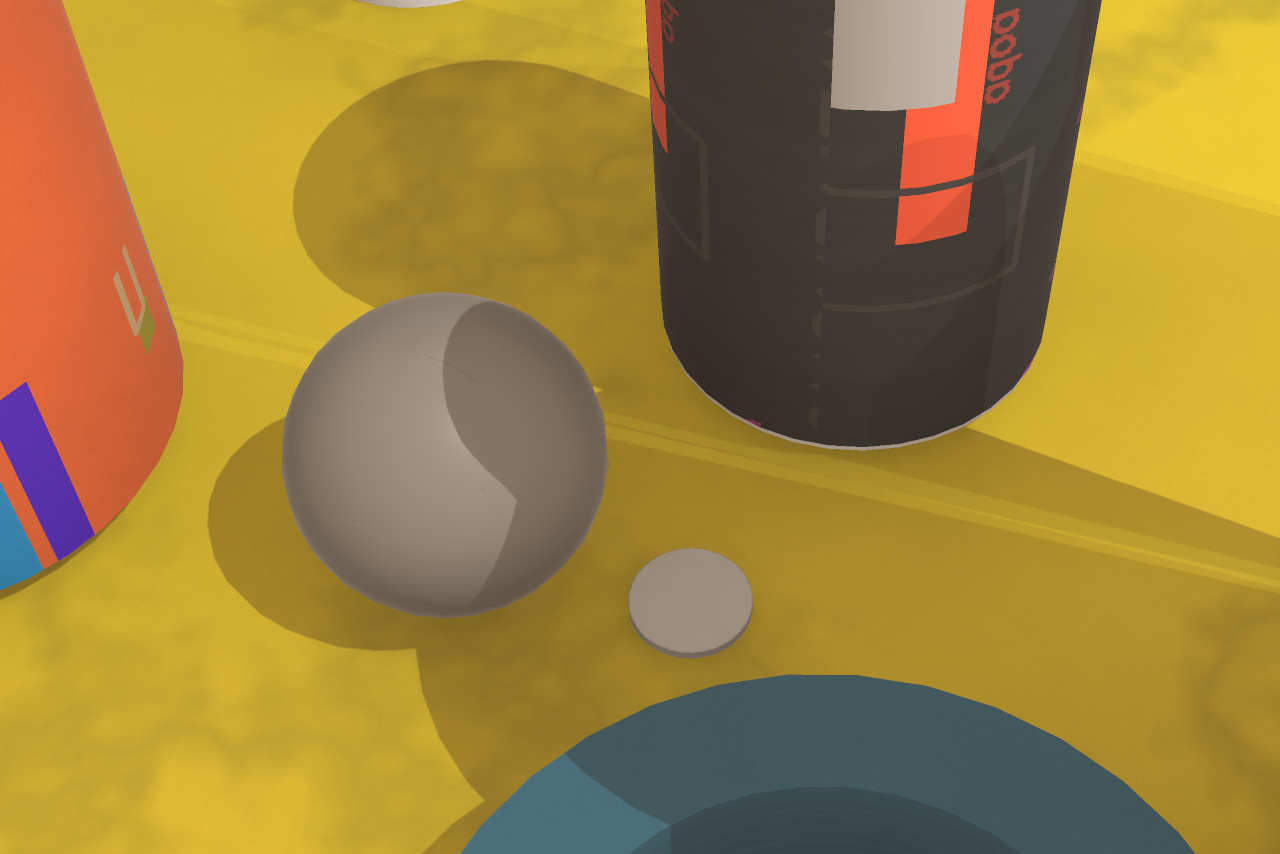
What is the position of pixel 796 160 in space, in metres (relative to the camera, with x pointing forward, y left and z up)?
(0.272, -0.022, 0.037)

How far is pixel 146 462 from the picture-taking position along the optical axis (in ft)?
1.044

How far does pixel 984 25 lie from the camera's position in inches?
9.97

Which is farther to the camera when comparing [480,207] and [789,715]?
[480,207]

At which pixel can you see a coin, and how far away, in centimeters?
[690,603], 30.5 centimeters

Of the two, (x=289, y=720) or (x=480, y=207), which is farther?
(x=480, y=207)

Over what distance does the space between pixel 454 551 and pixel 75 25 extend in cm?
18.4

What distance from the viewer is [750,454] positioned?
325 millimetres

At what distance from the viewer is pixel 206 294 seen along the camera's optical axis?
353 millimetres

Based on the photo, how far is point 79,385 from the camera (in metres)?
0.294

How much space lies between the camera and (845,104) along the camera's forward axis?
26.2cm

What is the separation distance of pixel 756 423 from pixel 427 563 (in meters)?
0.069

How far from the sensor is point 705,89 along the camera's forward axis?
0.274m

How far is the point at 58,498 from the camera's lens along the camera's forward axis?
30.2cm

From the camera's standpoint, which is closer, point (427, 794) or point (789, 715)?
point (789, 715)

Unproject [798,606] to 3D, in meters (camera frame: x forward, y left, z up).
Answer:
(0.306, -0.025, -0.028)

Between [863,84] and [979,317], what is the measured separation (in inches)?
2.18

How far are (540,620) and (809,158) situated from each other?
0.085 metres
